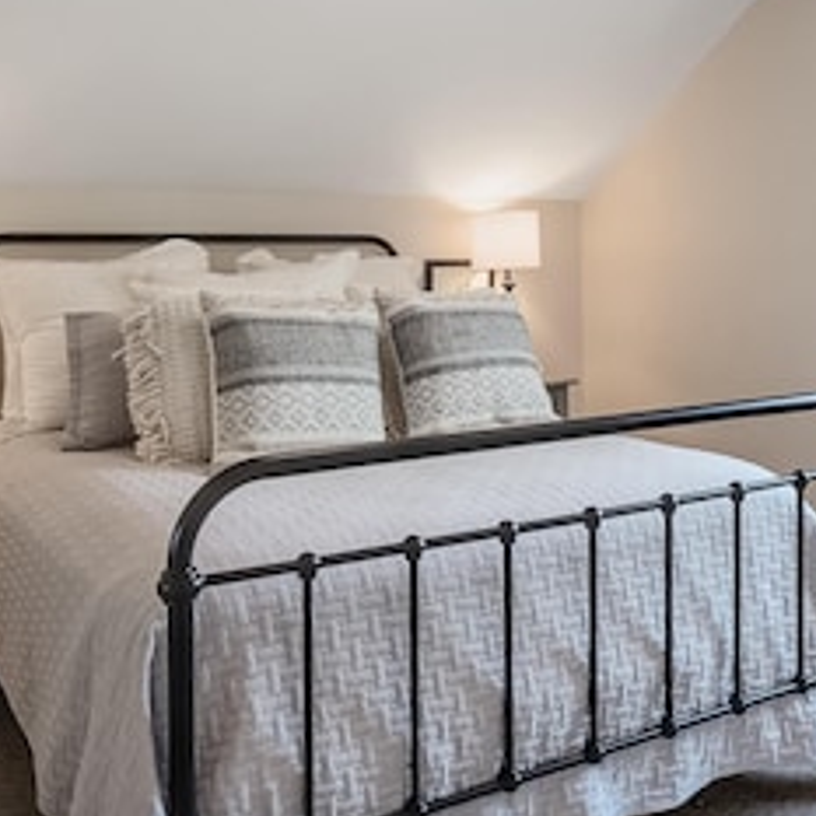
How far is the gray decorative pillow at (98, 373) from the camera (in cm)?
290.4
